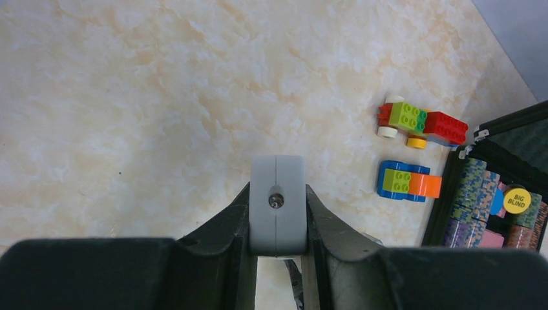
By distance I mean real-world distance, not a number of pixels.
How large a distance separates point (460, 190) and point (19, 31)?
23.81 inches

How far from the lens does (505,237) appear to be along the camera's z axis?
539 millimetres

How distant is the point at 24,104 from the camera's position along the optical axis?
261 millimetres

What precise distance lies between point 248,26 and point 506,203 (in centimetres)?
56.6

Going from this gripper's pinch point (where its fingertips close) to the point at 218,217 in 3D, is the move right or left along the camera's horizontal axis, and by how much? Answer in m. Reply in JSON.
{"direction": "left", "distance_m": 0.021}

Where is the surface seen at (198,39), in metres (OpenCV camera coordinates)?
(-0.092, -0.132, 0.317)

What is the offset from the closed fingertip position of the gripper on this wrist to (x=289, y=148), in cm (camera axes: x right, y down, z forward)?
(1.5, -2.8, 22.2)

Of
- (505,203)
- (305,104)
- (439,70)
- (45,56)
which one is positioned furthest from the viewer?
(505,203)

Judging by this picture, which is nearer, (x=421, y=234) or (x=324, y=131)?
(x=324, y=131)

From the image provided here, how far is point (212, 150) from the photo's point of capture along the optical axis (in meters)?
0.332

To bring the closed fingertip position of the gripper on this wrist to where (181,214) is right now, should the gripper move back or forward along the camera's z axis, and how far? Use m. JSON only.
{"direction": "forward", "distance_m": 0.174}

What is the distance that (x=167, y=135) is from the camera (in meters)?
0.312

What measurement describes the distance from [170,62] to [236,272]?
0.960 feet

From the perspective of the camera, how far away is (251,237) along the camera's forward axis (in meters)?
0.099

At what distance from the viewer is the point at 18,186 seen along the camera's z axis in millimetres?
263

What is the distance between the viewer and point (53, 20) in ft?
0.869

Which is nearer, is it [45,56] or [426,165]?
[45,56]

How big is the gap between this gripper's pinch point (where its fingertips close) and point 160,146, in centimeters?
20.9

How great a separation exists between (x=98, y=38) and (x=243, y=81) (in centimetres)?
15.6

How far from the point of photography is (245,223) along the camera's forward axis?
9.4 centimetres

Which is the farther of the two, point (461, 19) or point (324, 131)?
point (461, 19)

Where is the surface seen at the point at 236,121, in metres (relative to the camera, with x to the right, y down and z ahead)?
(-0.051, -0.041, 0.341)

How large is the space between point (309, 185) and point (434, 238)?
0.247m

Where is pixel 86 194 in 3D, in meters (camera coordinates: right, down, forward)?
(-0.198, 0.040, 0.286)

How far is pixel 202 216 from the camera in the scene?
0.333m

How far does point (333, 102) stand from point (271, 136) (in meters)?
0.105

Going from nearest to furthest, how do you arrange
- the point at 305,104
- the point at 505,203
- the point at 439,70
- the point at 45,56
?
the point at 45,56 → the point at 305,104 → the point at 439,70 → the point at 505,203
